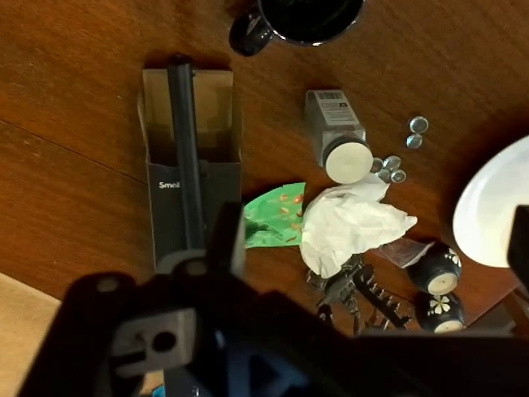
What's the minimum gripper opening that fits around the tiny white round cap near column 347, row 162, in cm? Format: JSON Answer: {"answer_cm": 4.3}
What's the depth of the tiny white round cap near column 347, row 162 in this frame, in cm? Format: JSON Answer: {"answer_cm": 43.0}
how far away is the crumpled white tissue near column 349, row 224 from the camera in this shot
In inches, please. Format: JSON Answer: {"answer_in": 23.0}
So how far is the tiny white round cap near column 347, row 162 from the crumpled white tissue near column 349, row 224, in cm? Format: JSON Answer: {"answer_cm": 17.0}
